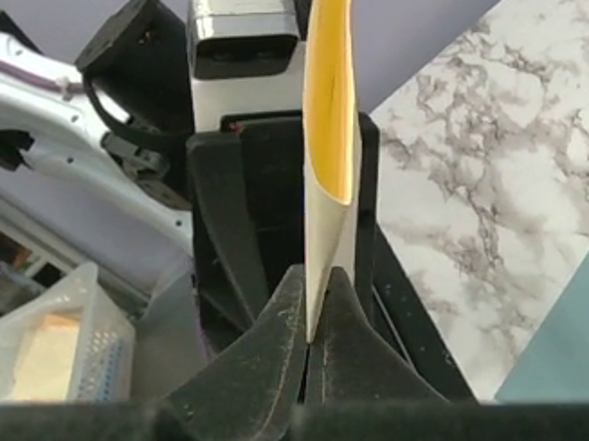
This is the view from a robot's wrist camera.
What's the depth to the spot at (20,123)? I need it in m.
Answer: Roughly 0.560 m from the viewpoint.
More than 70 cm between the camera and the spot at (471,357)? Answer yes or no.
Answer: No
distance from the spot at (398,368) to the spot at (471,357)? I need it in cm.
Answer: Around 49.6 cm.
